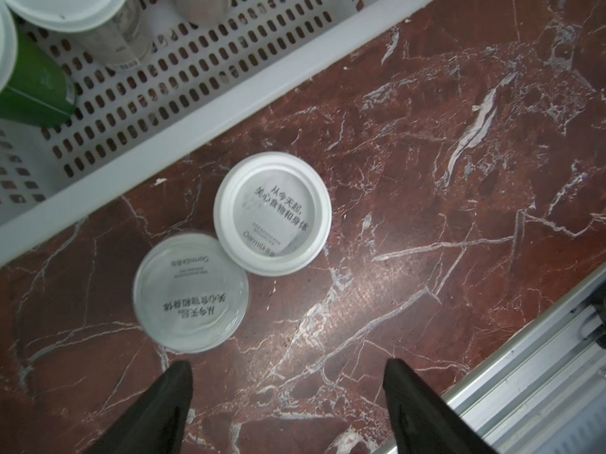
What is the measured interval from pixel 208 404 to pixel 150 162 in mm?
201

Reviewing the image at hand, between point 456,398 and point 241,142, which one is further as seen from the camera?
point 456,398

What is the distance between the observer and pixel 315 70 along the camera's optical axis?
0.124 metres

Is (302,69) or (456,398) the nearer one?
(302,69)

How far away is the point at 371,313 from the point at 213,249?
15.6 cm

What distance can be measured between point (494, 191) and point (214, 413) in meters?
0.323

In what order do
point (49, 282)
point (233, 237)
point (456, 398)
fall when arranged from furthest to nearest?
point (456, 398) → point (49, 282) → point (233, 237)

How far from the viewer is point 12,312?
189 millimetres

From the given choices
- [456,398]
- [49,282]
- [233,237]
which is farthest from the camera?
[456,398]

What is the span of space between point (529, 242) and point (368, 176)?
0.176 m

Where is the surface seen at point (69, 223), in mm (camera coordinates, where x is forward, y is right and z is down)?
(106, -103, -2)

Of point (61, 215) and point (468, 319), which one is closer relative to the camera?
point (61, 215)

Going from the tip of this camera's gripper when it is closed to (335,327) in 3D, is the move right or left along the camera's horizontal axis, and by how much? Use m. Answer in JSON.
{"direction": "right", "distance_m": 0.034}

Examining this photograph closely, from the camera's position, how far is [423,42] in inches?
9.75

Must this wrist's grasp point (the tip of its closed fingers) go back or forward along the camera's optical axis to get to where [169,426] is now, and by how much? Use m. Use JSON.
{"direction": "back", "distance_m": 0.017}

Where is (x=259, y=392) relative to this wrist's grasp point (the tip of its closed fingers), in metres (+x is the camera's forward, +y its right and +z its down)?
(0.127, -0.033, 0.087)

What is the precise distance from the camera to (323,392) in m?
0.233

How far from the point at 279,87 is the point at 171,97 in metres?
0.134

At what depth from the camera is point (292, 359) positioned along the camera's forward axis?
22.8 cm

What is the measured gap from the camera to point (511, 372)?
0.263 metres

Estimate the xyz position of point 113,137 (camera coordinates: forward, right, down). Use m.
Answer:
(0.196, -0.154, -0.068)

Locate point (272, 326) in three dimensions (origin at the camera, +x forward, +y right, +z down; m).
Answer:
(0.224, -0.028, 0.082)

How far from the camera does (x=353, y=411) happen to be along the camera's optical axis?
0.237 meters

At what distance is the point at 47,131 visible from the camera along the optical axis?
0.191 meters

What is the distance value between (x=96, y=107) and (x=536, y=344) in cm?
44.9

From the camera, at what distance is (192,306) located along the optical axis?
0.161 m

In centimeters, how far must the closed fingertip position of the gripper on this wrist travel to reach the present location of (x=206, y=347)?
8.8
